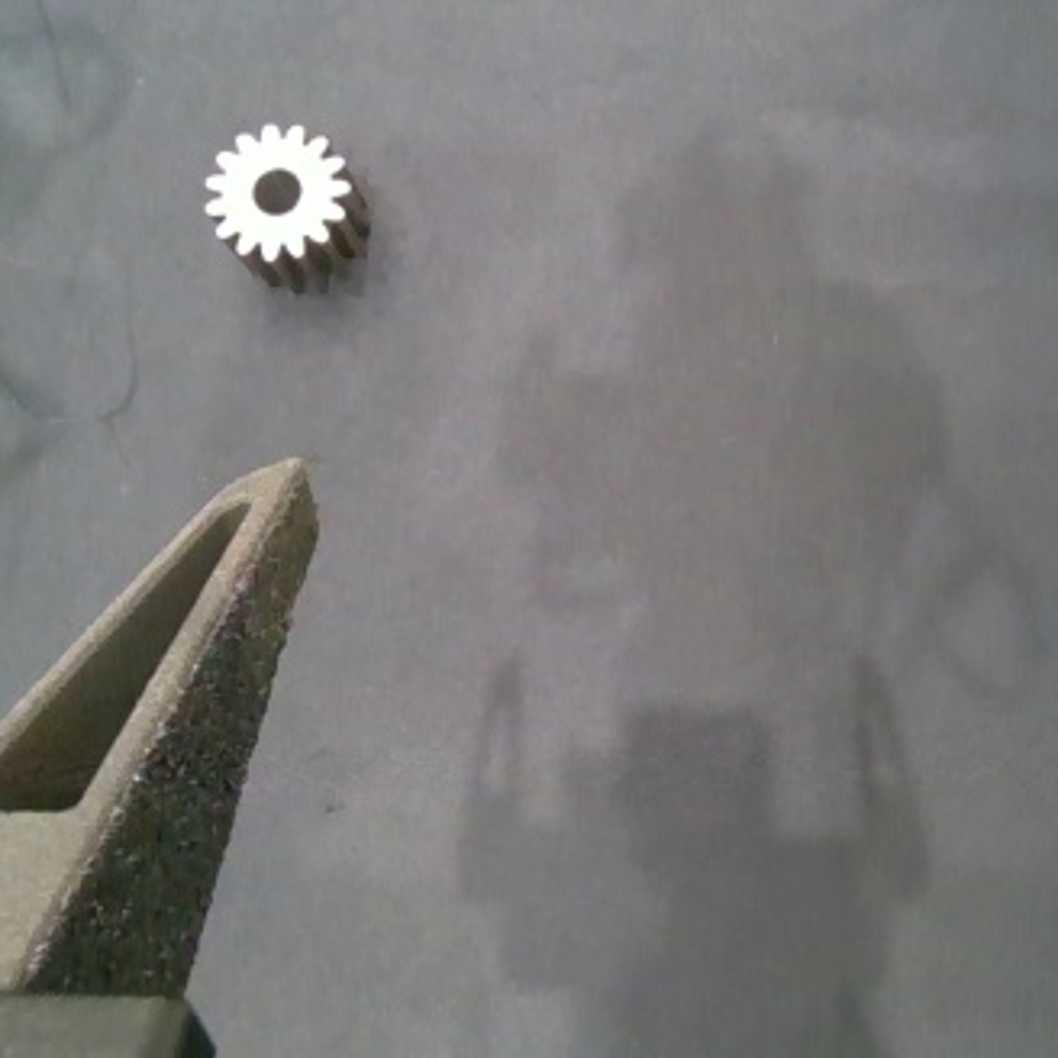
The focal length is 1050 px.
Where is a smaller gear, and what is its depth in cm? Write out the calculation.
Pixel: (288, 204)
Endpoints: (239, 255), (337, 157)
Apparent span = sqrt((337 - 239)^2 + (255 - 157)^2) = 139 px
Physical span ≈ 4.0 cm
Depth = focal length * physical span / apparent span = 1050 * 4.0 / 139 = 30.2 cm
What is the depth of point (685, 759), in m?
0.305
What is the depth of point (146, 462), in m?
0.320
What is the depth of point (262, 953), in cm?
29.9
